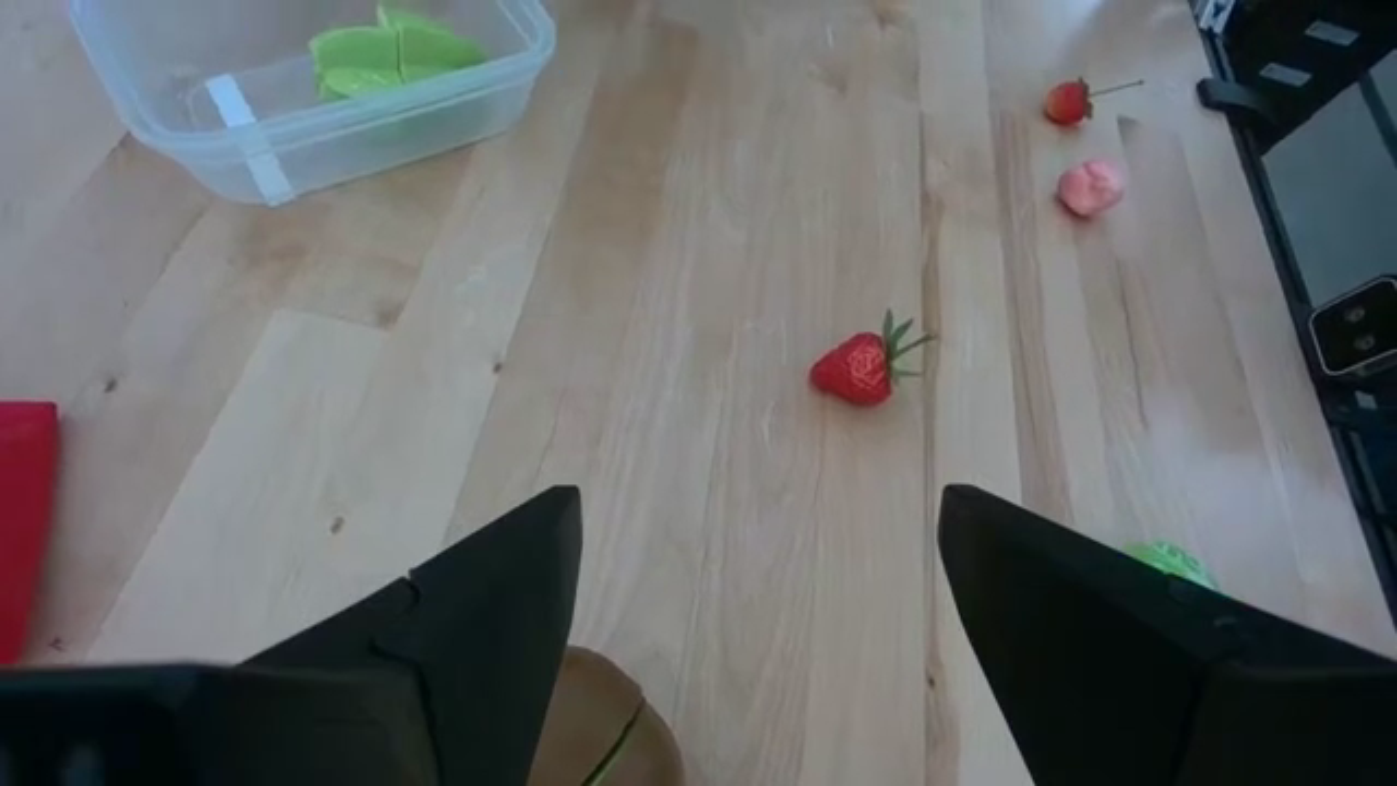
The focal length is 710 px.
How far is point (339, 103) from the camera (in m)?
0.277
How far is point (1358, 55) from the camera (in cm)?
64.5
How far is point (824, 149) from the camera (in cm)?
39.5
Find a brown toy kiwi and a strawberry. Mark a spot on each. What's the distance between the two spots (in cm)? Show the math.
Brown toy kiwi: at (607, 745), depth ~ 19.7 cm
Strawberry: at (856, 372), depth ~ 29.9 cm
Offset across the image ~ 14.2 cm
Depth offset = 29.9 - 19.7 = 10.2 cm
Distance = sqrt(offset across the image**2 + depth offset**2) = sqrt(14.2**2 + 10.2**2) = 17.5 cm
